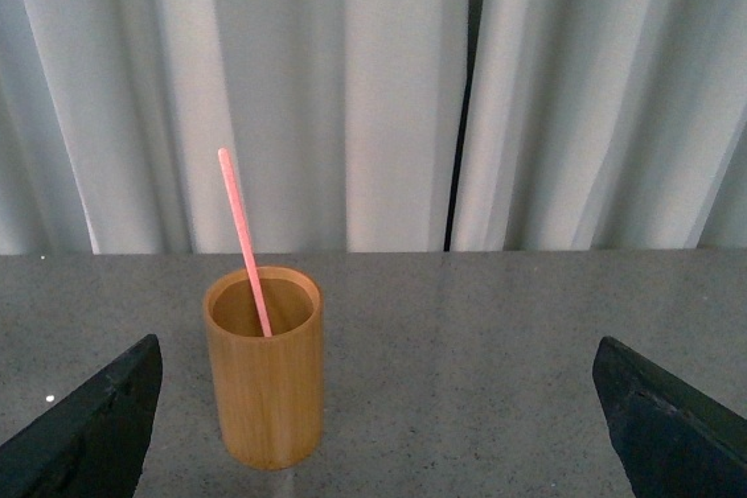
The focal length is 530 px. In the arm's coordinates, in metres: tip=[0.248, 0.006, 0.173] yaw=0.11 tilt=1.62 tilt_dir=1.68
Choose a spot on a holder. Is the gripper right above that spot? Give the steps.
Holder: at (265, 369)
Going straight down, the gripper lands: below the picture
Offset right in the picture ~ -0.052 m
Offset up in the picture ~ 0.179 m
Picture right, in the arm's axes = (cos(yaw), sin(yaw)) = (cos(0.11), sin(0.11)) = (0.994, 0.110)
Picture up, in the arm's axes = (-sin(yaw), cos(yaw)) = (-0.110, 0.994)
Move = offset right * picture right + offset up * picture up = -0.052 * (0.994, 0.110) + 0.179 * (-0.110, 0.994) = (-0.071, 0.172) m
Target = tip + move = (0.248, 0.006) + (-0.071, 0.172) = (0.177, 0.178) m
Length of the move = sqrt((-0.071)**2 + 0.172**2) = 0.186 m
Lined up (within 0.02 m)? 0.186 >= 0.02, so no
